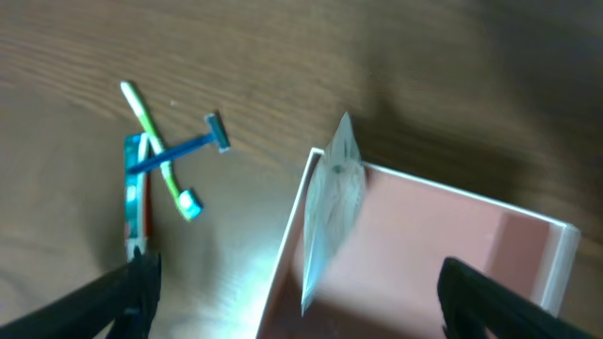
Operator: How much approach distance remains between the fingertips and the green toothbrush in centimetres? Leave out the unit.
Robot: 22.3
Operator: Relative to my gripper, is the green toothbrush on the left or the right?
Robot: left
